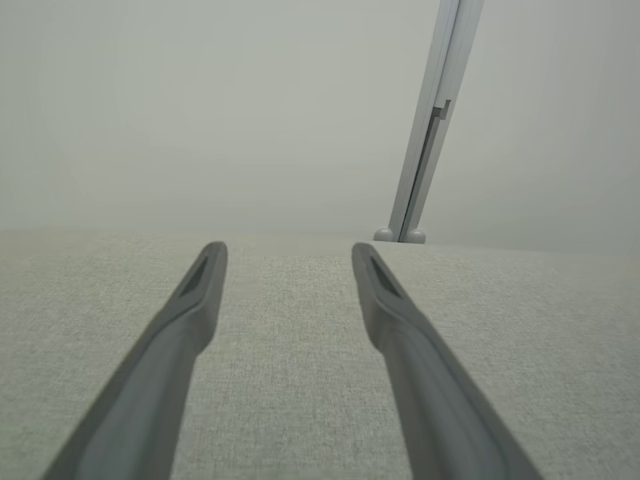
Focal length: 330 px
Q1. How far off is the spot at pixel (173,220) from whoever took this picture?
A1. roughly 26.4 in

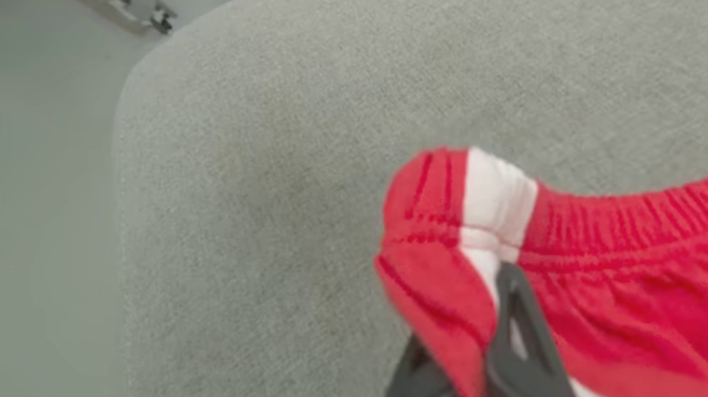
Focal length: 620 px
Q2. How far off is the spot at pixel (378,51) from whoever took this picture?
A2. roughly 10.8 in

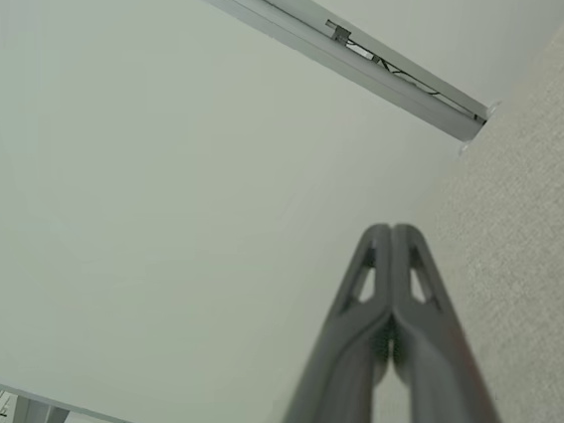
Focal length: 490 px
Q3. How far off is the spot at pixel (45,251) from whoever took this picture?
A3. roughly 37.5 in

